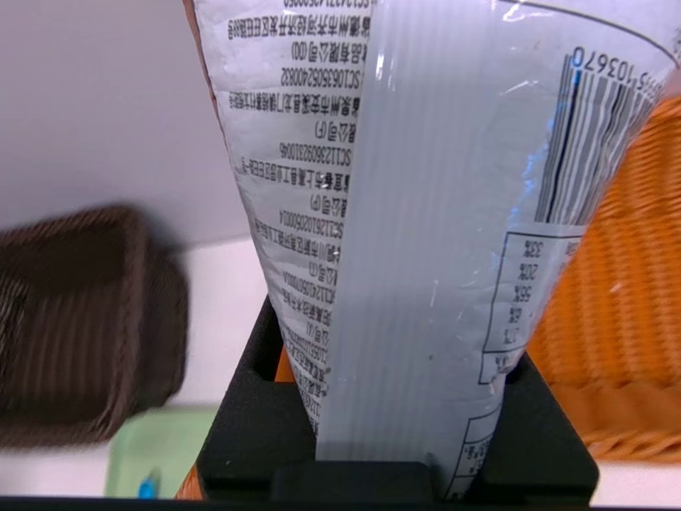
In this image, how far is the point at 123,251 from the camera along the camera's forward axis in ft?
1.445

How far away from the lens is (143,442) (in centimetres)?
42.6

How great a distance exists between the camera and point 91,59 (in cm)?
26.4

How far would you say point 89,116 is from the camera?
302 mm

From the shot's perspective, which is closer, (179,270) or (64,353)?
(179,270)

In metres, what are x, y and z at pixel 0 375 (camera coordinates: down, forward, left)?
(0.135, 0.502, 0.382)

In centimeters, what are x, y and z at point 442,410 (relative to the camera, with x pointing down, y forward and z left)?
(2.1, 6.2, -1.4)

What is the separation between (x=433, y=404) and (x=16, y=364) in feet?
1.965

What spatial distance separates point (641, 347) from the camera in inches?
11.87

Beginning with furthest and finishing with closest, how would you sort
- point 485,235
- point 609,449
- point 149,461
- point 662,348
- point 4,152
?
point 149,461 > point 4,152 > point 662,348 > point 609,449 > point 485,235

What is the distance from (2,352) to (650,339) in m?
0.625

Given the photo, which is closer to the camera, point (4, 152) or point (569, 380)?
point (569, 380)

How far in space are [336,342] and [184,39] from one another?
0.247m

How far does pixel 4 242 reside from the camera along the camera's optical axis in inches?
17.35

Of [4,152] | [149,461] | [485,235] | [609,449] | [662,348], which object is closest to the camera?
[485,235]

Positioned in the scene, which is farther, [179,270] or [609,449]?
[179,270]

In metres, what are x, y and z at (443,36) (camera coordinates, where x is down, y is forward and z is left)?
(-0.023, 0.049, -0.011)

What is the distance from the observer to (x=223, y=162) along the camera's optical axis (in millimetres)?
346

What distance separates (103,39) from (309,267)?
260 mm

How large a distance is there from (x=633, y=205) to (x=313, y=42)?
34.9 cm

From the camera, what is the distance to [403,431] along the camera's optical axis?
0.063 metres

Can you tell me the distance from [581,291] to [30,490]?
54.8 cm

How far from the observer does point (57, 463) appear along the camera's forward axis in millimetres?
457
